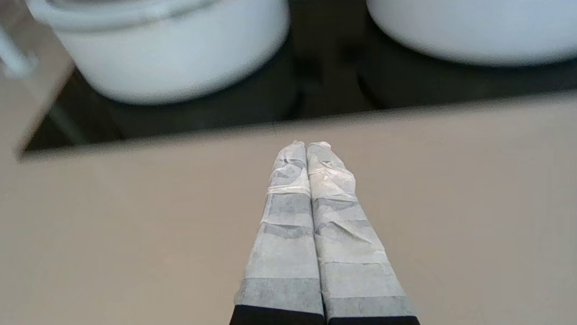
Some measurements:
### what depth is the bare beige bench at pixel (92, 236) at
0.315 m.

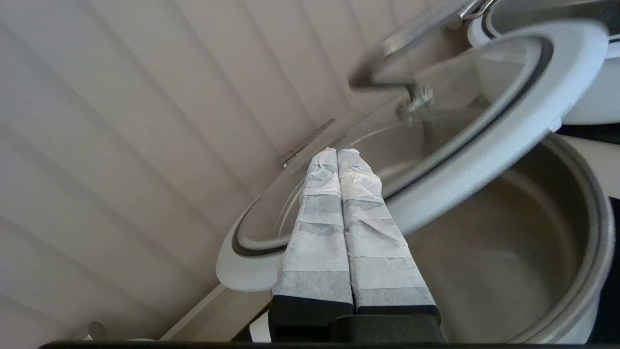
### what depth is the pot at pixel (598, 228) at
0.227 m.

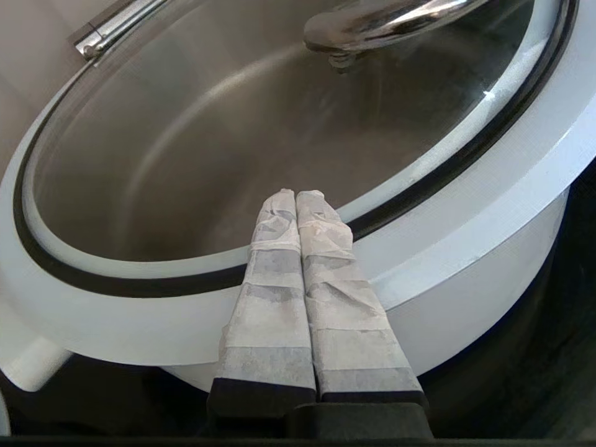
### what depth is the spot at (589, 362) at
0.187 m.

